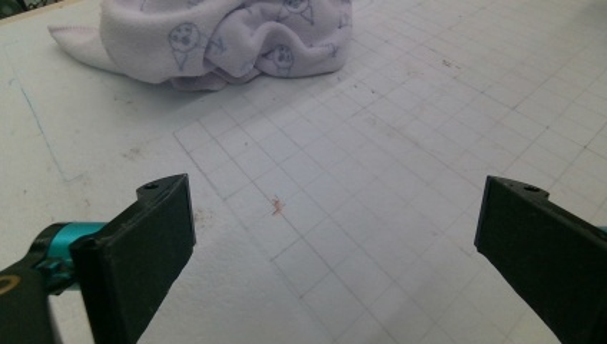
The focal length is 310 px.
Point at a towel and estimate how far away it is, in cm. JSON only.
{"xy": [222, 39], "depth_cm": 21.1}
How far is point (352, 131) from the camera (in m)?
0.212
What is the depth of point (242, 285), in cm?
15.2
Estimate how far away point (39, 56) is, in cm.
28.0
